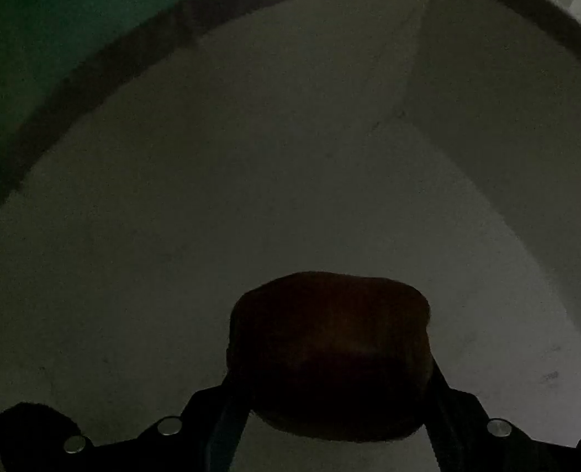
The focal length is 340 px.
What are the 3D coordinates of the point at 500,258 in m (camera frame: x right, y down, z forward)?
(0.106, 0.009, 0.149)

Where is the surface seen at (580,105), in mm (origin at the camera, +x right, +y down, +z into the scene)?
(95, -49, 78)

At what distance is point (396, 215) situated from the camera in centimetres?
16.4

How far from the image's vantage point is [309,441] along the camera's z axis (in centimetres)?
13.3

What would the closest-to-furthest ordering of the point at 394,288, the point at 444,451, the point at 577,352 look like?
the point at 444,451 < the point at 394,288 < the point at 577,352

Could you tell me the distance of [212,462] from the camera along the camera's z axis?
0.219ft

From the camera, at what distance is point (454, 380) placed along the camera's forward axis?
0.136 metres

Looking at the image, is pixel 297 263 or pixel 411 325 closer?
pixel 411 325

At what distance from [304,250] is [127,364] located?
0.106 m

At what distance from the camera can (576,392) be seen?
0.398ft

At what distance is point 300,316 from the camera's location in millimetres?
85

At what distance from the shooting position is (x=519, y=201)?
13.0 centimetres

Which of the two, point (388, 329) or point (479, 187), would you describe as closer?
point (388, 329)

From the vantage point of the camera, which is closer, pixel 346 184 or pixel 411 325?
pixel 411 325

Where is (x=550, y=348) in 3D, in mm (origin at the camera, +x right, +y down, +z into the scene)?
(134, 56, 131)

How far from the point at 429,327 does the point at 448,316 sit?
0.44 inches

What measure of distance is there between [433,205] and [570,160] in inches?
3.03

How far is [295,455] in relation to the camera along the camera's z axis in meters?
0.132

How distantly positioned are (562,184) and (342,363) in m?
0.112

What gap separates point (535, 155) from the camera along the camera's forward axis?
4.26 inches

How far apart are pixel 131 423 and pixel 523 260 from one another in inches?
8.58

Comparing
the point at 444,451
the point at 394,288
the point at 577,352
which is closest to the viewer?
the point at 444,451

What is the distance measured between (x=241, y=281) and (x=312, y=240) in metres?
0.039
